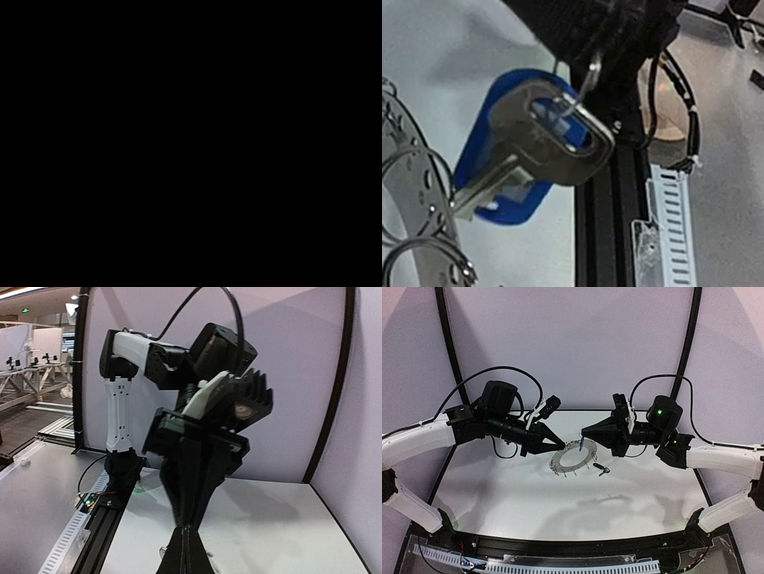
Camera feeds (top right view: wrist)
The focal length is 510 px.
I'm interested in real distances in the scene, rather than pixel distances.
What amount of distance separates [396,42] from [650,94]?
0.944ft

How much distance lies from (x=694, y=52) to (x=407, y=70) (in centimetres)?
40.9

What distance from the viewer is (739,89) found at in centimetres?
70.1

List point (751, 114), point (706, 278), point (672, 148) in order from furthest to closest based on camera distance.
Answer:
point (751, 114)
point (672, 148)
point (706, 278)

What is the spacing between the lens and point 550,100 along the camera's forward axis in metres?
0.106

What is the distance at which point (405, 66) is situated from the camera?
1.622ft

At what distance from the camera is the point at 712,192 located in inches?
22.01

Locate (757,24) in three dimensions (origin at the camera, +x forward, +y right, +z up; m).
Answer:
(0.852, 0.332, 0.199)

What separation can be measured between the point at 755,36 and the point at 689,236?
0.444m

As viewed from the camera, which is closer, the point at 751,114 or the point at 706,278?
the point at 706,278

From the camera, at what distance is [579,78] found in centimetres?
9.2

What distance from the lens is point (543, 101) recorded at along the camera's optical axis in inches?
4.16

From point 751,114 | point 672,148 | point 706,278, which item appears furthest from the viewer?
point 751,114

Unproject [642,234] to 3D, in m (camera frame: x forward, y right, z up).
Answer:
(0.481, 0.068, -0.086)

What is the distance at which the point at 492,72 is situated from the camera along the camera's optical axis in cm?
53.8

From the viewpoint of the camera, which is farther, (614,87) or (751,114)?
(751,114)

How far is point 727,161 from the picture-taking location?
600mm

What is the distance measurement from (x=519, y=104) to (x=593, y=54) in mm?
26

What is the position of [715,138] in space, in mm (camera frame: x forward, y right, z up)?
(616, 176, 3)

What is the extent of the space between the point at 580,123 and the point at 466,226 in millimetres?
331

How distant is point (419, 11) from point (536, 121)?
49.7 centimetres

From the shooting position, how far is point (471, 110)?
1.629 ft
